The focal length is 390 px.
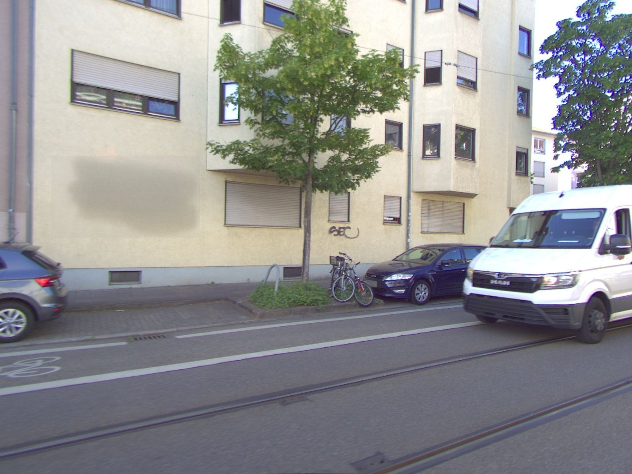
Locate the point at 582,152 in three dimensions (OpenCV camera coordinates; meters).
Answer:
(11.84, -3.60, 17.42)

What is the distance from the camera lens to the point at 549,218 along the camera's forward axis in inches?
334

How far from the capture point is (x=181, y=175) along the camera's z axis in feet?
35.2

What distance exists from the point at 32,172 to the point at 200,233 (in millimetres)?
4129

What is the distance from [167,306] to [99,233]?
281 cm

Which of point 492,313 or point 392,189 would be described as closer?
point 492,313

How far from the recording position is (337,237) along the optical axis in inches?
529

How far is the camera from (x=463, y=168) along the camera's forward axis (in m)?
15.2

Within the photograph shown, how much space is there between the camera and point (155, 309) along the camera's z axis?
8.46 metres

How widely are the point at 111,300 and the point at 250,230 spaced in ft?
14.4

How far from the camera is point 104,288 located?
9656mm

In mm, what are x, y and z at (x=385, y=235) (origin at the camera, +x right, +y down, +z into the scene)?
(2595, -64, 14567)

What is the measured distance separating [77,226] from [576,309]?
10.5 m

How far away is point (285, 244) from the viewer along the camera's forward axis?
40.8 ft

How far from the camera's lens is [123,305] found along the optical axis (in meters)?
8.48

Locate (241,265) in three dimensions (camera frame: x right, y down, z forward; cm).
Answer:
(-223, 83, 1168)

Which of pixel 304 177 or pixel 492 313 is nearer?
pixel 492 313

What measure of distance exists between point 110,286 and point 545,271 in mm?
9636

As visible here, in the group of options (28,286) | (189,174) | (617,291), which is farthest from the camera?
(189,174)

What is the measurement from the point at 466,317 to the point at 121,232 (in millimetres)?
8484

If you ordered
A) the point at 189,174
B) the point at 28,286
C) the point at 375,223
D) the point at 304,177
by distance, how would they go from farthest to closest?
the point at 375,223 → the point at 189,174 → the point at 304,177 → the point at 28,286

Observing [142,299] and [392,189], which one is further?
[392,189]

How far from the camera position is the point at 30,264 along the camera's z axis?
6178 mm
